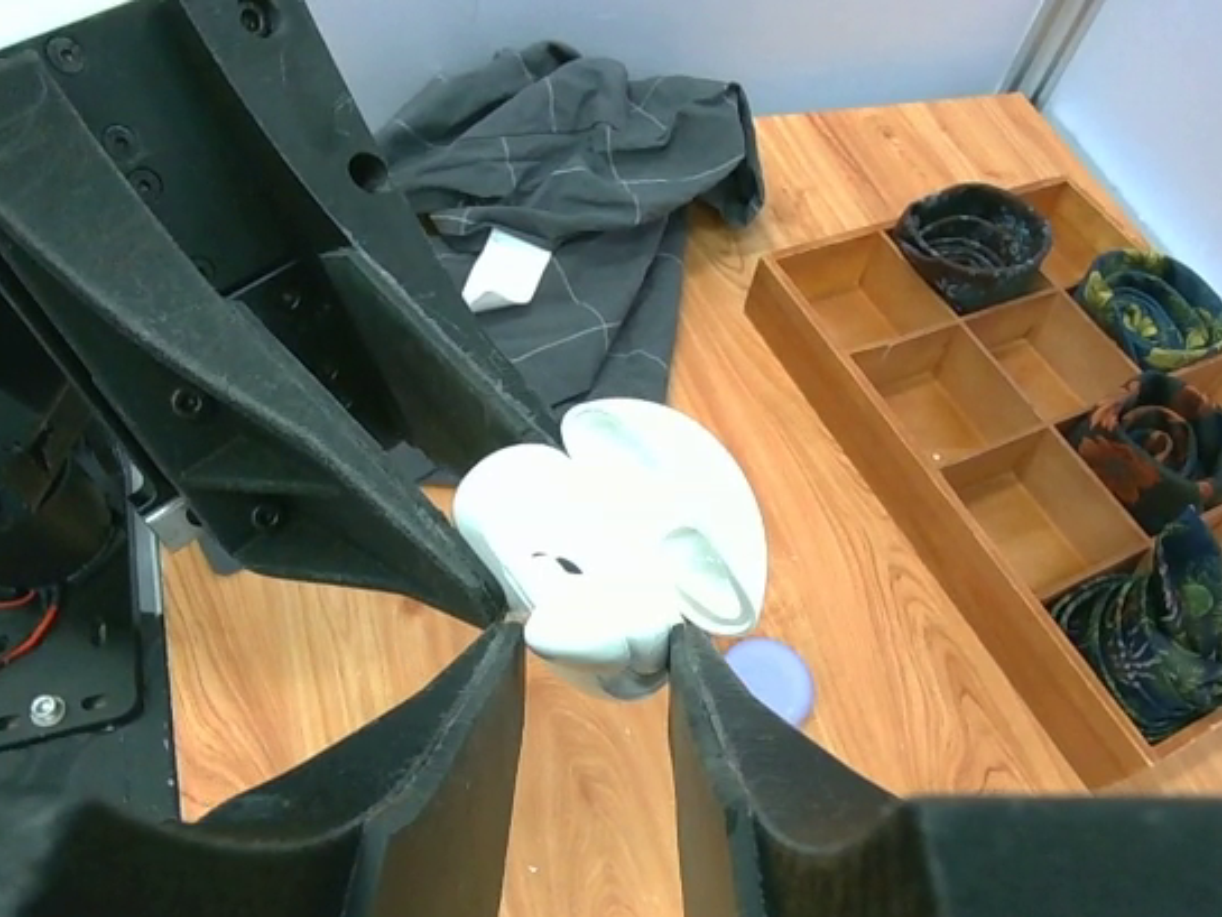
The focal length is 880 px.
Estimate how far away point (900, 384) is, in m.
0.544
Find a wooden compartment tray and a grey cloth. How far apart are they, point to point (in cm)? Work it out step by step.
Wooden compartment tray: at (949, 409), depth: about 54.4 cm
Grey cloth: at (561, 151), depth: about 54.0 cm
Gap in the image plane: about 29.0 cm
Depth gap = 54.4 - 54.0 = 0.4 cm
Straight-line distance = sqrt(gap in the image plane^2 + depth gap^2) = sqrt(29.0^2 + 0.4^2) = 29.0 cm
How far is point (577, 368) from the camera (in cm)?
49.5
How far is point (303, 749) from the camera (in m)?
0.395
